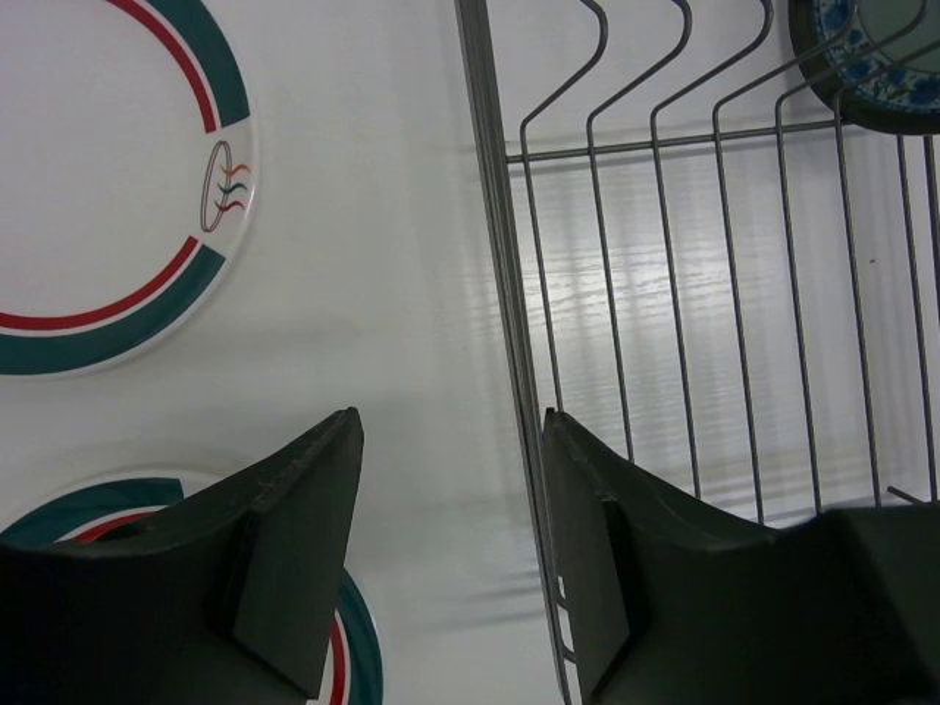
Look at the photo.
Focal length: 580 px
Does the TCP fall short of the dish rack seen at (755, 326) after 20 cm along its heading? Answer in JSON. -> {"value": false}
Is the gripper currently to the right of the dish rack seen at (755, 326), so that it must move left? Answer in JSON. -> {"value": false}
